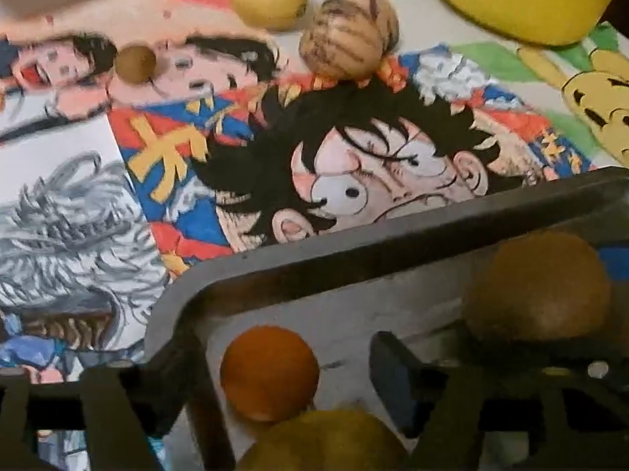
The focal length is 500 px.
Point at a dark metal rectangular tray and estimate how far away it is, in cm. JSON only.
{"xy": [345, 239], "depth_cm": 21.1}
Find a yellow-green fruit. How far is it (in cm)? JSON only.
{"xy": [320, 442], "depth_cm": 11.9}
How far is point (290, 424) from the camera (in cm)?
12.9
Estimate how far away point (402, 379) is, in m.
0.112
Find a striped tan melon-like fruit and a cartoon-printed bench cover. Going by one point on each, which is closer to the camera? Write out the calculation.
Striped tan melon-like fruit: pixel (348, 41), depth ≈ 28.4 cm
Cartoon-printed bench cover: pixel (13, 187), depth ≈ 22.8 cm
Compare the depths: 22.8 < 28.4
Closer: cartoon-printed bench cover
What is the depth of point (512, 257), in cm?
17.3
